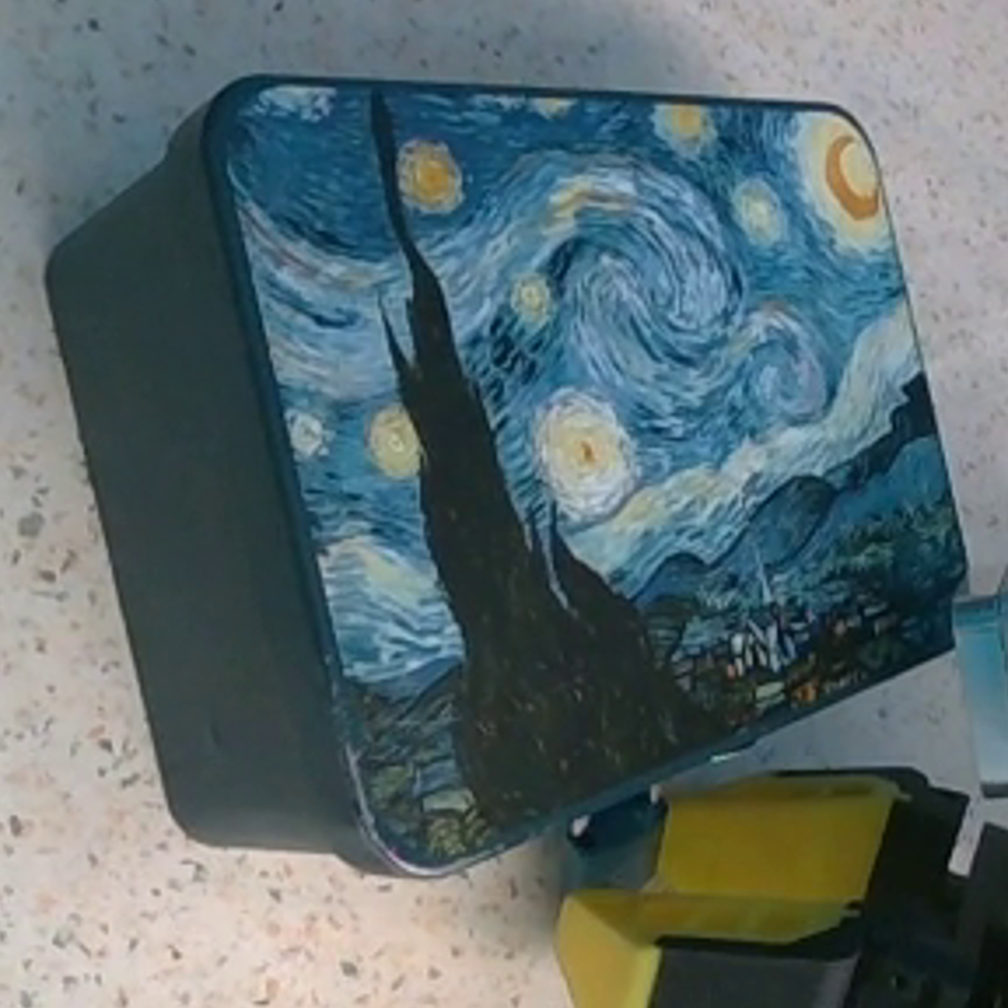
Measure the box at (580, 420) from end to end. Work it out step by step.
Actual span ≈ 18.3 cm
Edge pixels: (107, 530), (915, 344)
Span in the image = √((915 - 107)² + (530 - 344)²) = 829 px
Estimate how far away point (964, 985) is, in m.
0.244
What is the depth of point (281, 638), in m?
0.212
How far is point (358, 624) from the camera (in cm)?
20.8
